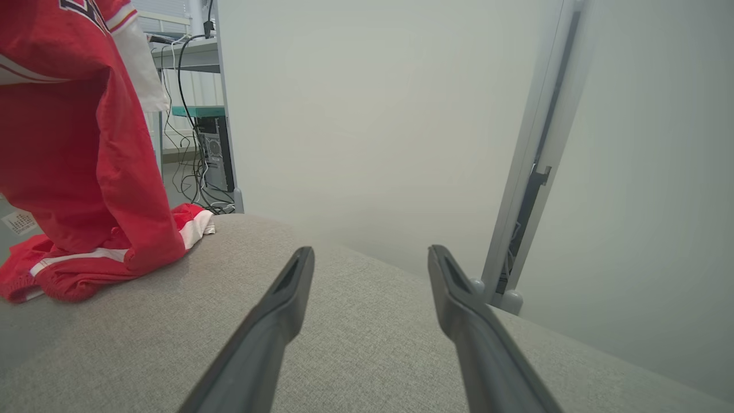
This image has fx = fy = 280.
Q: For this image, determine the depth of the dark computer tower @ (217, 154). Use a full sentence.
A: The dark computer tower @ (217, 154) is at a depth of 151.2 centimeters.
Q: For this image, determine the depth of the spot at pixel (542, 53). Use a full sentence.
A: The spot at pixel (542, 53) is at a depth of 43.7 centimeters.
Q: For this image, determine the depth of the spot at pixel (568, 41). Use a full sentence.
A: The spot at pixel (568, 41) is at a depth of 42.0 centimeters.
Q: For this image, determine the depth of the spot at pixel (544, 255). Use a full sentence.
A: The spot at pixel (544, 255) is at a depth of 52.5 centimeters.
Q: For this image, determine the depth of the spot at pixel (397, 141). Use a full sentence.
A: The spot at pixel (397, 141) is at a depth of 63.2 centimeters.
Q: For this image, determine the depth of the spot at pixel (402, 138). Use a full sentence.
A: The spot at pixel (402, 138) is at a depth of 62.1 centimeters.
